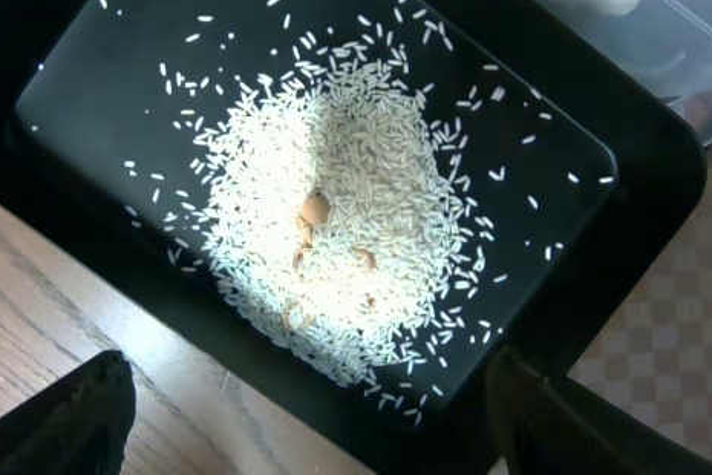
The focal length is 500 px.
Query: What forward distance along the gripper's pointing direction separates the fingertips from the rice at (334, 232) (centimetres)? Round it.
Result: 13 centimetres
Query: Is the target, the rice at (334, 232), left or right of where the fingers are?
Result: Right
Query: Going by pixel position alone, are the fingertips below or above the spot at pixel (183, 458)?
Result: Above
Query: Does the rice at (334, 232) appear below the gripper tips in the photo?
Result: No
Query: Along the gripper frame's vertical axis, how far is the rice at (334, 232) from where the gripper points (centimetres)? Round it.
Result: 4 centimetres down
